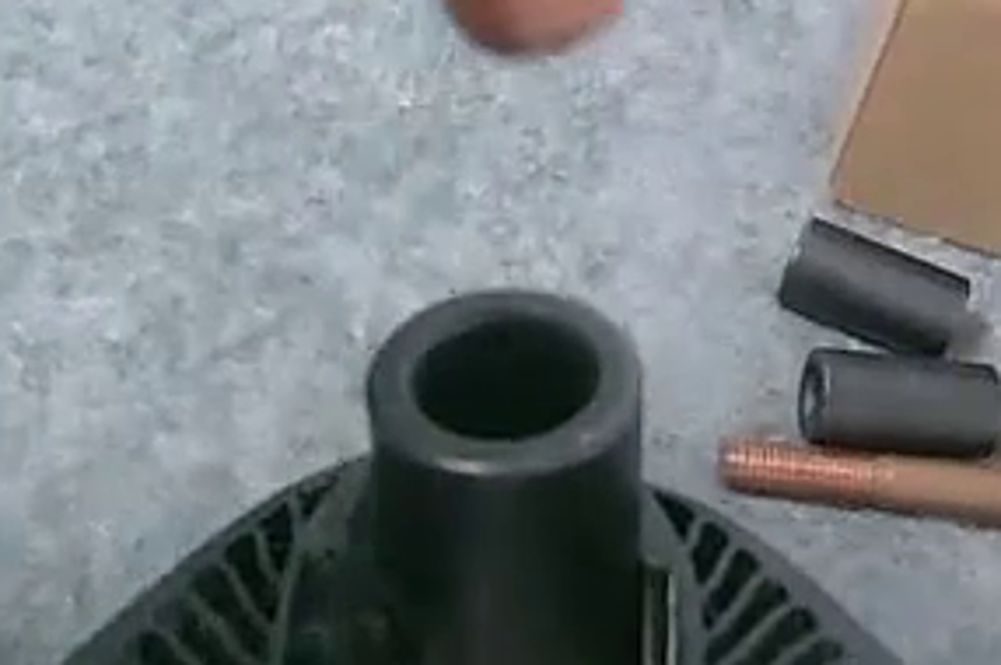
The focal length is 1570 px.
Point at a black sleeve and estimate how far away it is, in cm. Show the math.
Pixel: (505, 530)
Edges: (372, 544), (638, 544)
Size in the image = 638 − 372 = 266 px
Physical size ≈ 2.0 cm
Distance = focal length × physical size ÷ size in the image = 1570 × 2.0 ÷ 266 = 11.8 cm
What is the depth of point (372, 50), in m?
0.340
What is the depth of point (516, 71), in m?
0.344
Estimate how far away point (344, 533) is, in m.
0.118
